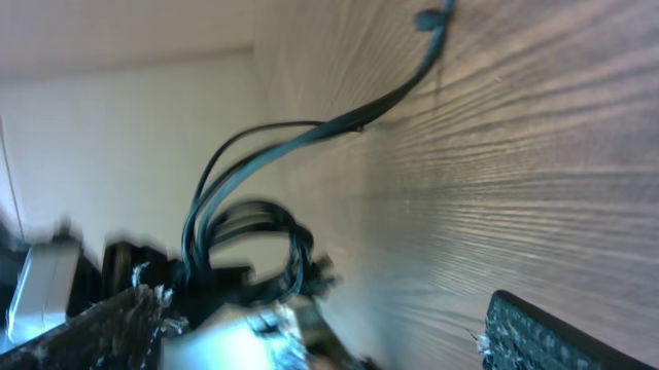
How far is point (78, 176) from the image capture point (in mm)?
830

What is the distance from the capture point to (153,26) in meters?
0.719

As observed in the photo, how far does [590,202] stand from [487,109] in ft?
0.230

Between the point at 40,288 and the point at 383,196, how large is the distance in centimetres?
27.8

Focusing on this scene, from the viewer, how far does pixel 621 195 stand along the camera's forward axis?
0.133m

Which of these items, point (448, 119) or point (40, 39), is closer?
point (448, 119)

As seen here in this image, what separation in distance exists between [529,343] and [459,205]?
0.165m

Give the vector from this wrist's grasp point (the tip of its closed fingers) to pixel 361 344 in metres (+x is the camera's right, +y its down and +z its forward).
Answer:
(0.065, 0.265, 0.521)

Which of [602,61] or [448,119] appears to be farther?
[448,119]

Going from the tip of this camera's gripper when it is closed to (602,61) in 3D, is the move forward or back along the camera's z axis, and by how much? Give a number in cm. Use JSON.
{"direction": "forward", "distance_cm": 3.2}

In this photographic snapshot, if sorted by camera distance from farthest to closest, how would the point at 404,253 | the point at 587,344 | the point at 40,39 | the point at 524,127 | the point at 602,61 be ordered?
the point at 40,39 → the point at 404,253 → the point at 524,127 → the point at 602,61 → the point at 587,344

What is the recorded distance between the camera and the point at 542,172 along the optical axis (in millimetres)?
164

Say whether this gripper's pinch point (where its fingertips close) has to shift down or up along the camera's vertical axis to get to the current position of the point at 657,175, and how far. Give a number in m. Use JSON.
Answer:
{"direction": "up", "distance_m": 0.038}

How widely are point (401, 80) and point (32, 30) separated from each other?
76.3 cm

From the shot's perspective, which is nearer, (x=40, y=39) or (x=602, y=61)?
(x=602, y=61)

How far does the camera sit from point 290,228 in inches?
9.09

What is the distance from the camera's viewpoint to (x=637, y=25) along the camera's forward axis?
0.377 feet

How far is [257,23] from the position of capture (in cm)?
76.3

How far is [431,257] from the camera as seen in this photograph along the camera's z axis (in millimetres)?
288

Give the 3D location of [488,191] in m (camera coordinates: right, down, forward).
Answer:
(0.099, 0.005, 0.204)

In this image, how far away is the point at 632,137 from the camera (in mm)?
124

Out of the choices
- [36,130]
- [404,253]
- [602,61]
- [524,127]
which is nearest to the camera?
[602,61]

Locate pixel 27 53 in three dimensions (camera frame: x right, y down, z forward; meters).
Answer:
(-0.640, -0.277, 0.708)

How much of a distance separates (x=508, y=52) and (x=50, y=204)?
101.3 cm

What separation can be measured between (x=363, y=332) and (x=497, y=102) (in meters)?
0.498

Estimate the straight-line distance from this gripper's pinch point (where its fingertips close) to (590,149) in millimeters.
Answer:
130

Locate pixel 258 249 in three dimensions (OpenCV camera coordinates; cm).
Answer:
(-19.0, 18.6, 93.8)
